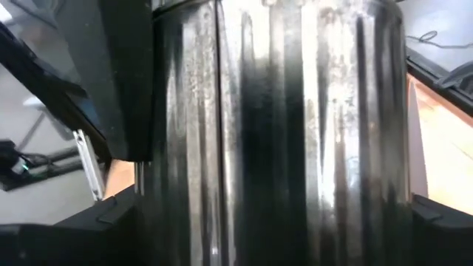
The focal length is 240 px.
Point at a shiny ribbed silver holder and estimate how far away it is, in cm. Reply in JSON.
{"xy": [273, 180], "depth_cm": 5.5}
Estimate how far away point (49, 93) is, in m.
0.444
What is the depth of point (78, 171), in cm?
62.3
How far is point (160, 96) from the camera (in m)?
0.061
